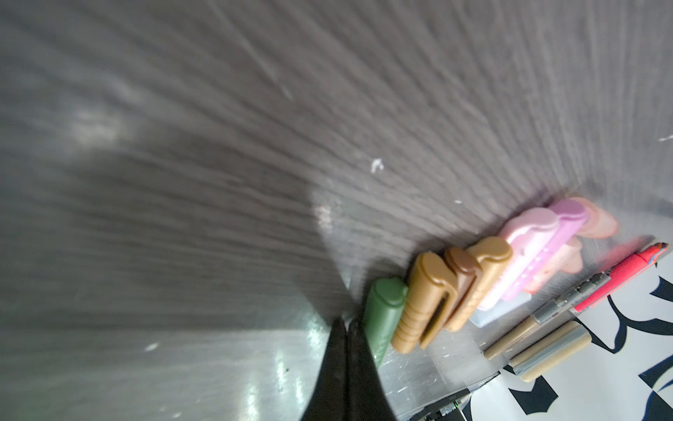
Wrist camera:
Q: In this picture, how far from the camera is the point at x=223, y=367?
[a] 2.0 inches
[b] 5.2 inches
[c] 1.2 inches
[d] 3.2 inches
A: d
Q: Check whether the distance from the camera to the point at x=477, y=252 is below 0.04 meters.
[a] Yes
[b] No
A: b
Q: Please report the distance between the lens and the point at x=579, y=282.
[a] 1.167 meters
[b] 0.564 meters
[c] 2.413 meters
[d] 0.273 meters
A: d
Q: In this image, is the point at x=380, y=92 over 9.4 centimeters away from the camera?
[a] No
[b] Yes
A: a
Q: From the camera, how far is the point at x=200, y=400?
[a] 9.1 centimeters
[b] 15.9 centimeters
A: a
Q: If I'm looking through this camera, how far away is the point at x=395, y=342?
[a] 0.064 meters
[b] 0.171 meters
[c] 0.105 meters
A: c
